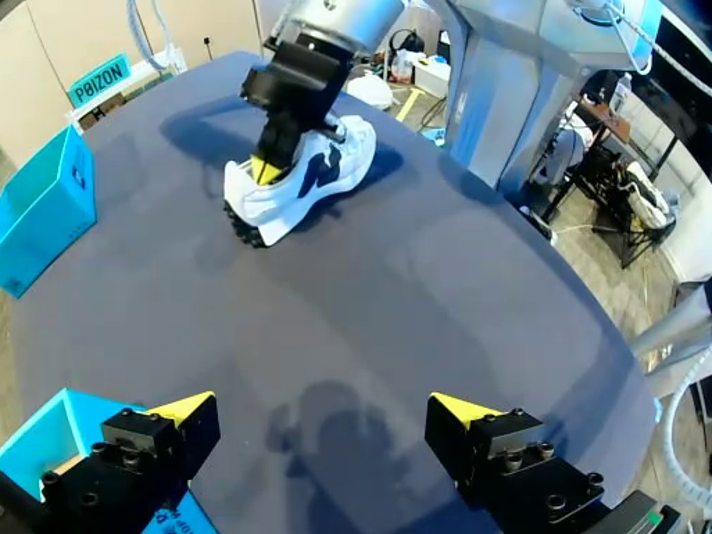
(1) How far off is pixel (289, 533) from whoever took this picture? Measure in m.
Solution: 0.215 metres
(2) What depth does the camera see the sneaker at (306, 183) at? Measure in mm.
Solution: 379 millimetres
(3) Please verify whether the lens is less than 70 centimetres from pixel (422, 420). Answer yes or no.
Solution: yes
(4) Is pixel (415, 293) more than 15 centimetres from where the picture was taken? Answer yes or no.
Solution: yes
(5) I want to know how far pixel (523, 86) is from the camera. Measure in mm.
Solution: 548 millimetres
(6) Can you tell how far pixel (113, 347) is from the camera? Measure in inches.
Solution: 12.0 inches
